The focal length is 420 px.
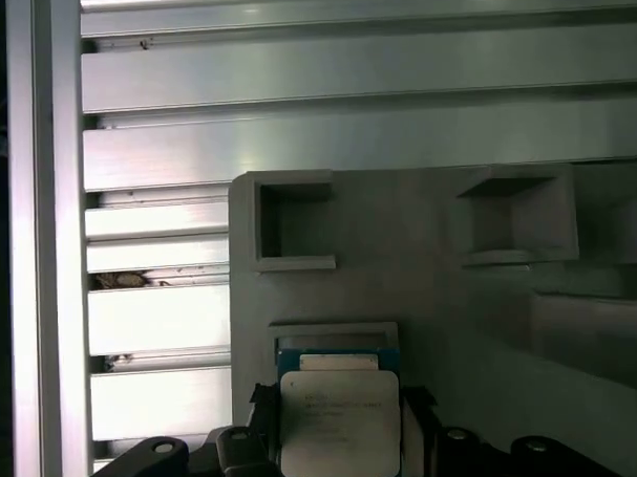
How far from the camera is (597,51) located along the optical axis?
0.21 m

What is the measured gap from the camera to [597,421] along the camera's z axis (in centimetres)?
19.2

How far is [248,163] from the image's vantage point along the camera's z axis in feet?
0.67

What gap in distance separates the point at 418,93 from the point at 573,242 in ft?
0.34

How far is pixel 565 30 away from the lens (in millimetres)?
213

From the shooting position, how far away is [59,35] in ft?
0.69

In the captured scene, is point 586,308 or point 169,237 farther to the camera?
point 169,237

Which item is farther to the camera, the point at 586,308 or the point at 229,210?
the point at 229,210

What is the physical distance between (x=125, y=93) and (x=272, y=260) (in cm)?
12.4

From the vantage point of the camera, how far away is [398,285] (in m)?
0.20

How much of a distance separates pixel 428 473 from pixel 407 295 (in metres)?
0.09

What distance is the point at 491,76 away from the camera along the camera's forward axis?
21.0cm

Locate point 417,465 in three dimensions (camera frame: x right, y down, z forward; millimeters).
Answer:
(29, 66, 119)

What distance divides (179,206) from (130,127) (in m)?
0.05

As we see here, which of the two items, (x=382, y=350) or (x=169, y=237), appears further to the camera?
(x=169, y=237)

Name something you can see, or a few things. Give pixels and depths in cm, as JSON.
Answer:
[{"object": "cpu", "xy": [340, 423], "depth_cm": 14.2}]

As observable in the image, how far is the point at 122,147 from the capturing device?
204mm

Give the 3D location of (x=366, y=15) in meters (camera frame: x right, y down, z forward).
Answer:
(0.025, -0.114, 0.212)
